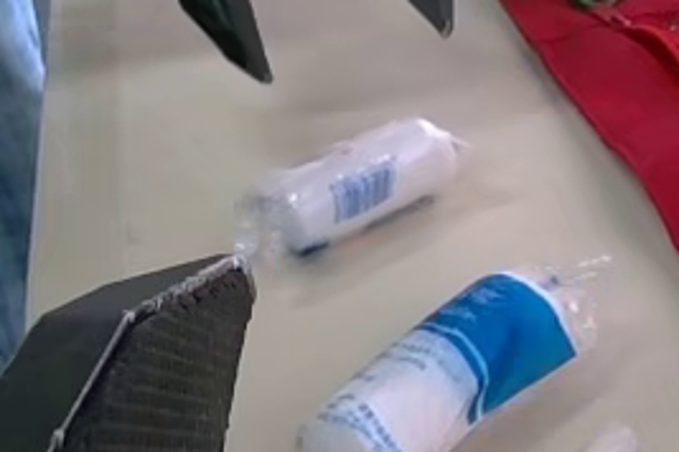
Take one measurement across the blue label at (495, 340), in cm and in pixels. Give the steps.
Actual size ~ 3.2 cm
Opposite edges: (464, 293), (526, 386)
Apparent size = sqrt((526 - 464)**2 + (386 - 293)**2) = 112 px
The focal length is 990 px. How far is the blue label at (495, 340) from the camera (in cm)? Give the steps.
Depth = focal length * actual size / apparent size = 990 * 3.2 / 112 = 28.3 cm
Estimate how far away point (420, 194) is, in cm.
35.0
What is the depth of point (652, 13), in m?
0.45
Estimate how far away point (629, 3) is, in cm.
45.3
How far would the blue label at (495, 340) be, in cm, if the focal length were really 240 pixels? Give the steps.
Depth = focal length * actual size / apparent size = 240 * 3.2 / 112 = 6.9 cm
